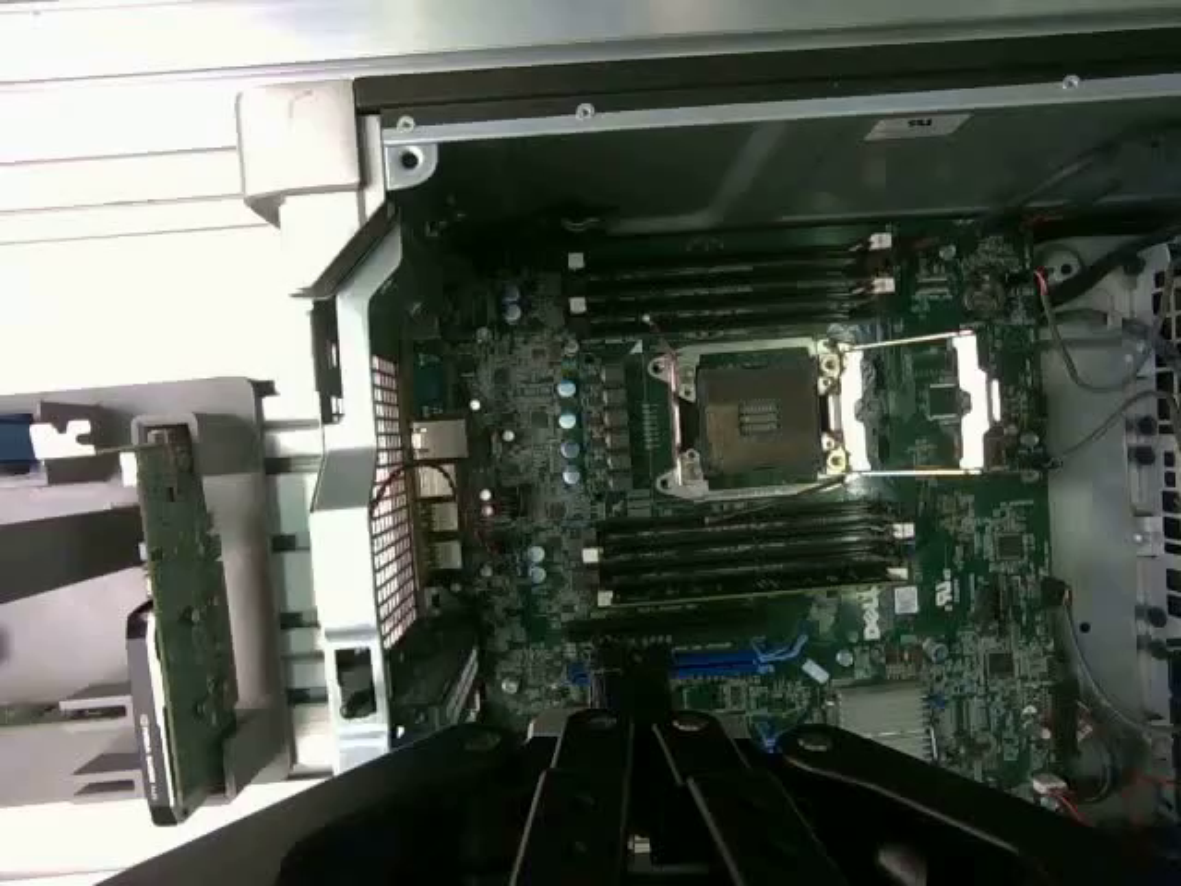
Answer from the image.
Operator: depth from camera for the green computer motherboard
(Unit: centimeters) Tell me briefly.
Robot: Relative to the camera, the green computer motherboard sits at a depth of 35.4 centimetres.
